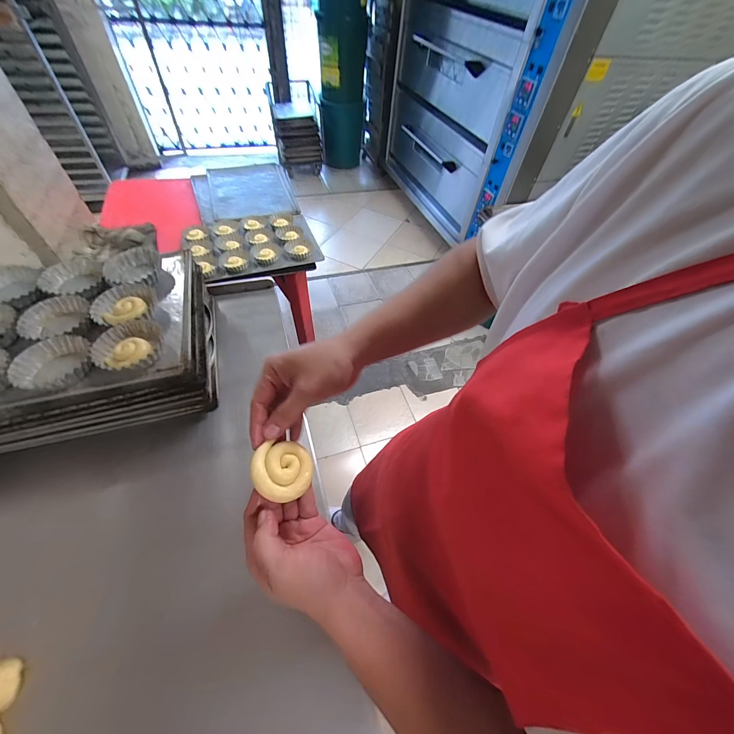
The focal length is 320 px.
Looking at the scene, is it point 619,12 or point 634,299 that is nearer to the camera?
point 634,299

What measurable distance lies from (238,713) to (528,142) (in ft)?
7.373

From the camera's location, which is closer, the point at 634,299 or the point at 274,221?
the point at 634,299

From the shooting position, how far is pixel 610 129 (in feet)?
5.484

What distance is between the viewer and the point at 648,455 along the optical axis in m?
0.148

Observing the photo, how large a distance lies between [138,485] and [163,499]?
0.049 metres

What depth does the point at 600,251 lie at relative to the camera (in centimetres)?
19.0

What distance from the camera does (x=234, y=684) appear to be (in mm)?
494

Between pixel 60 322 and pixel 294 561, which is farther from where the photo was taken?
pixel 60 322

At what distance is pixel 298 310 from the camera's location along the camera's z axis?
56.82 inches

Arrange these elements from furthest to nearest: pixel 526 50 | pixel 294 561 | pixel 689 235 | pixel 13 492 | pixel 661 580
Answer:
pixel 526 50 → pixel 13 492 → pixel 294 561 → pixel 689 235 → pixel 661 580

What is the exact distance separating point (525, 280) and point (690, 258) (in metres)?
0.107

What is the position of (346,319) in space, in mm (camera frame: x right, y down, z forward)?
(-121, -289, 1929)

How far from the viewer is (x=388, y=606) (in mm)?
301

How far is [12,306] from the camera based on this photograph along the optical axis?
54.9cm

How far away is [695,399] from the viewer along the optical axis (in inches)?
5.46

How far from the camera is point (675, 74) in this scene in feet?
5.371

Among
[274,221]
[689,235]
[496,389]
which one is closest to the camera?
[689,235]

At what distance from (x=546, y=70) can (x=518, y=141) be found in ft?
0.906

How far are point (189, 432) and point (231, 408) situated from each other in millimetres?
83

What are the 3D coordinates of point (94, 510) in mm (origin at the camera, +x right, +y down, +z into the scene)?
(-461, 243, 541)

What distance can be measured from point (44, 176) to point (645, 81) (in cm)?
261.2

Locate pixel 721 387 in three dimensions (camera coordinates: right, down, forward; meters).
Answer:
(0.147, 0.009, 0.133)
